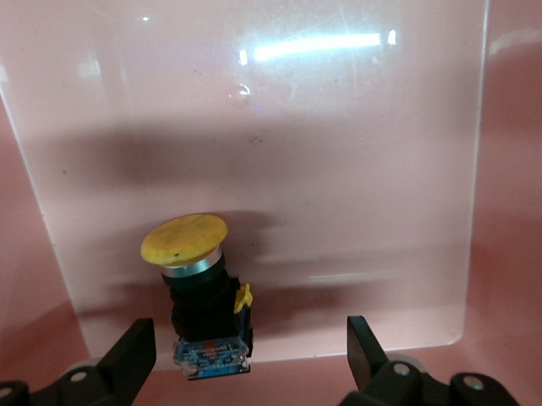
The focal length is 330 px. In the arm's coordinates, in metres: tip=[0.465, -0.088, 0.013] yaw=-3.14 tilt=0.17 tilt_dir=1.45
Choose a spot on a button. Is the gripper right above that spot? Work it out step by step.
Button: at (194, 288)
Where the gripper would land: (253, 309)
Gap right in the image ≈ -0.026 m
Gap up in the image ≈ 0.023 m
Image right, in the arm's axes = (cos(yaw), sin(yaw)) = (cos(-3.14), sin(-3.14)) = (-1.000, -0.002)
Image up, in the arm's axes = (-sin(yaw), cos(yaw)) = (0.002, -1.000)
Move = gap right * image right + gap up * image up = -0.026 * (-1.000, -0.002) + 0.023 * (0.002, -1.000) = (0.026, -0.023) m
Goal = tip + move = (0.465, -0.088) + (0.026, -0.023) = (0.491, -0.111) m
Length of the move = sqrt(0.026^2 + (-0.023)^2) = 0.035 m
Lined up (within 0.02 m)? 0.035 >= 0.02, so no
